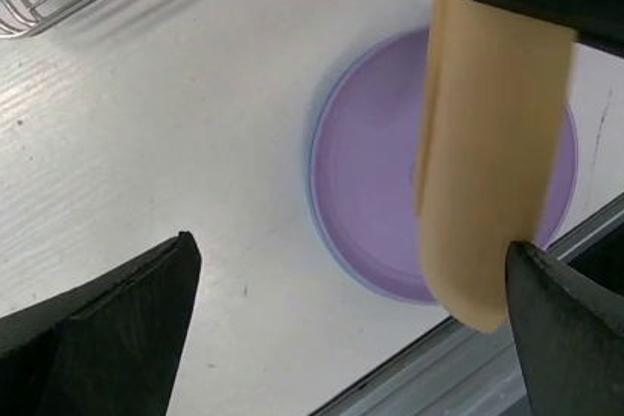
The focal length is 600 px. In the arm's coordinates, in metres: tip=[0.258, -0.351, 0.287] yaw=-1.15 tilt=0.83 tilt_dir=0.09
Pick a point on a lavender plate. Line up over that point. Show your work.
Lavender plate: at (367, 131)
Spot straight below the gripper: (234, 164)
Gap right in the image ≈ 0.093 m
Gap up in the image ≈ 0.023 m
Image right, in the arm's axes = (cos(yaw), sin(yaw)) = (cos(-1.15), sin(-1.15)) = (0.408, -0.913)
Image up, in the arm's axes = (-sin(yaw), cos(yaw)) = (0.913, 0.408)
Move = gap right × image right + gap up × image up = 0.093 × (0.408, -0.913) + 0.023 × (0.913, 0.408) = (0.059, -0.076) m
New position = tip + move = (0.258, -0.351) + (0.059, -0.076) = (0.317, -0.427) m
Length of the move = √(0.059² + (-0.076)²) = 0.096 m
Already lined up (within 0.02 m)? 0.096 ≥ 0.02, so no
